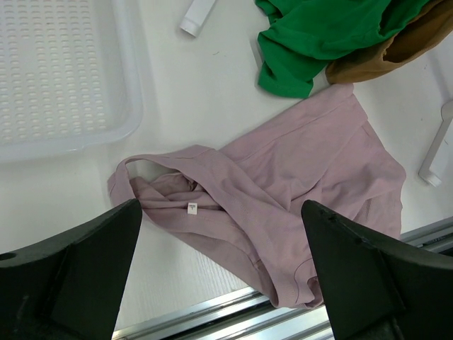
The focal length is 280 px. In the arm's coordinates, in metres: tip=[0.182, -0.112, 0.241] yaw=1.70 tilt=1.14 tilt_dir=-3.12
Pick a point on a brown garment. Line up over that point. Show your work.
Brown garment: pixel (365, 64)
Spot straight below the gripper: (184, 229)
Offset right in the picture ≈ 0.235 m
Offset up in the picture ≈ 0.233 m
Picture right, in the arm's axes = (cos(yaw), sin(yaw)) = (cos(1.70), sin(1.70)) = (-0.129, 0.992)
Picture up, in the arm's axes = (-sin(yaw), cos(yaw)) = (-0.992, -0.129)
Move = offset right × picture right + offset up × picture up = 0.235 × (-0.129, 0.992) + 0.233 × (-0.992, -0.129) = (-0.261, 0.203) m
New position = tip + move = (0.182, -0.112) + (-0.261, 0.203) = (-0.079, 0.091) m
Distance to move = √((-0.261)² + 0.203²) = 0.331 m
Lined up before the move (within 0.02 m)? 0.331 ≥ 0.02, so no
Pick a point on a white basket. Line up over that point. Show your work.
White basket: pixel (71, 91)
Spot straight below the gripper: (184, 229)
Offset right in the picture ≈ -0.160 m
Offset up in the picture ≈ 0.180 m
Picture right, in the arm's axes = (cos(yaw), sin(yaw)) = (cos(1.70), sin(1.70)) = (-0.129, 0.992)
Picture up, in the arm's axes = (-sin(yaw), cos(yaw)) = (-0.992, -0.129)
Move = offset right × picture right + offset up × picture up = -0.160 × (-0.129, 0.992) + 0.180 × (-0.992, -0.129) = (-0.158, -0.182) m
New position = tip + move = (0.182, -0.112) + (-0.158, -0.182) = (0.024, -0.294) m
Distance to move = √((-0.158)² + (-0.182)²) = 0.241 m
Lined up before the move (within 0.02 m)? 0.241 ≥ 0.02, so no
